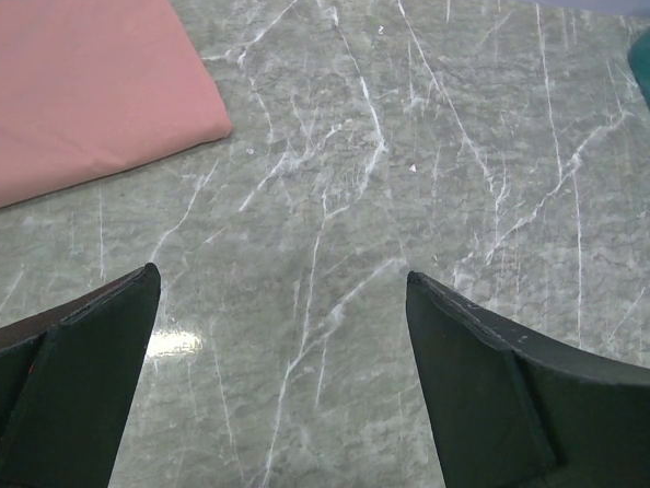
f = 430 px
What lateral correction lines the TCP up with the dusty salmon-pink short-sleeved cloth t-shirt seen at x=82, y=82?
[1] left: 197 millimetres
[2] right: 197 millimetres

[1] left: 197 millimetres

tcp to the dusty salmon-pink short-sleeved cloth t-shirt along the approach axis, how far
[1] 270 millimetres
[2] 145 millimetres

[1] 270 millimetres

